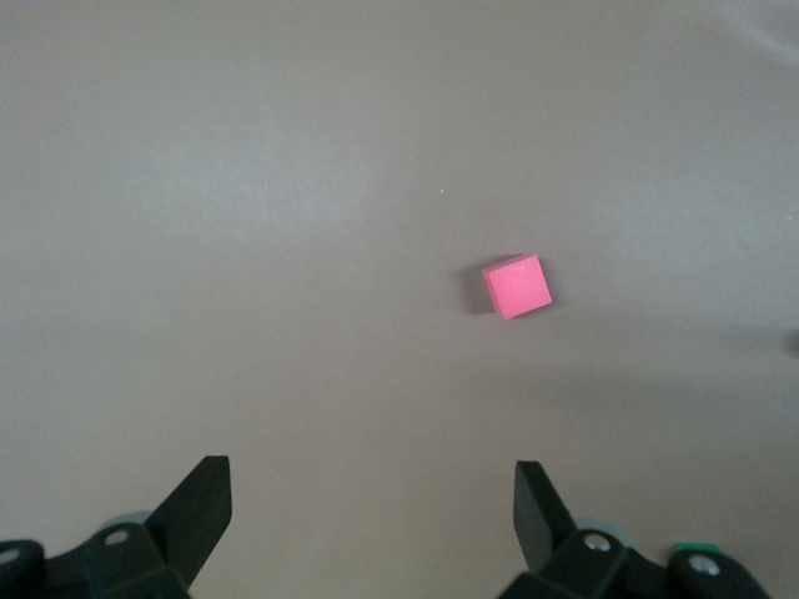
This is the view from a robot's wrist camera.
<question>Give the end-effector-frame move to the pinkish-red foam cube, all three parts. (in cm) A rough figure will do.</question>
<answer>14 to the right, then 5 up, then 40 forward</answer>
